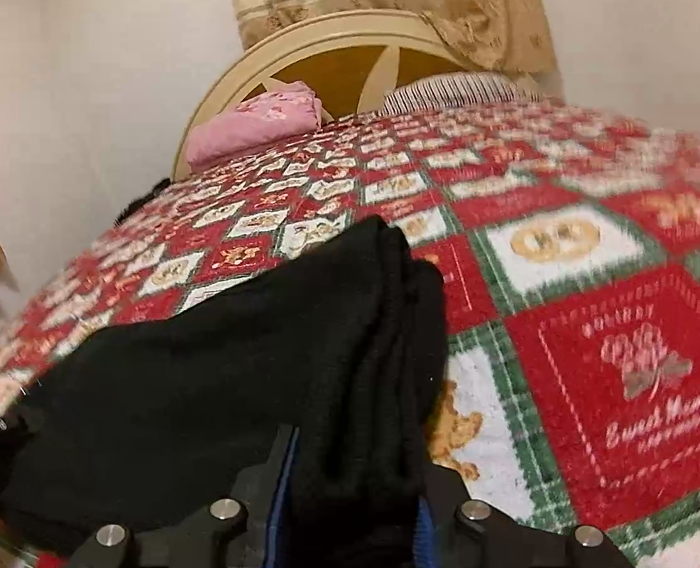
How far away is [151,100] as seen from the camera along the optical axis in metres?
1.747

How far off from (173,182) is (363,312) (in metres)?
2.124

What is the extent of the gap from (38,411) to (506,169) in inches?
19.85

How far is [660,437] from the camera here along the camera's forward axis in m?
0.083

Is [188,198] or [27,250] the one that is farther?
[27,250]

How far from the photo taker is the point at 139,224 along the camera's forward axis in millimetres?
879

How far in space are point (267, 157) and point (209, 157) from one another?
16.55 inches

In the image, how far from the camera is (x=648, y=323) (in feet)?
0.377

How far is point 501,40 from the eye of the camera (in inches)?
57.87

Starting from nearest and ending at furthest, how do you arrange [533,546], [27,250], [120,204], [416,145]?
[533,546], [416,145], [27,250], [120,204]

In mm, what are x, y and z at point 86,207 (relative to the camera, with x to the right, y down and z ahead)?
(-1467, -481, 1780)

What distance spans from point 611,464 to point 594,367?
38 millimetres

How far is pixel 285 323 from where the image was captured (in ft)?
0.537

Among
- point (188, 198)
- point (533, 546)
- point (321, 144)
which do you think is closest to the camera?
point (533, 546)

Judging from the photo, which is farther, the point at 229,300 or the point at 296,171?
the point at 296,171

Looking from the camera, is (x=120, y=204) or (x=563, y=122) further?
(x=120, y=204)

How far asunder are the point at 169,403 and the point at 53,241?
198.2 cm

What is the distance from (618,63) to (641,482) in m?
2.252

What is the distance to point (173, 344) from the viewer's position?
0.602ft

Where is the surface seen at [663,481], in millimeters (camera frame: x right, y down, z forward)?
(91, 52, 72)

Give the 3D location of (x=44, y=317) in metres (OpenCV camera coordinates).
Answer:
(-0.504, 0.036, 0.490)

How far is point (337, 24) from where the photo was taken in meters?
1.538

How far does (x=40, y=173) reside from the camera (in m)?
1.454
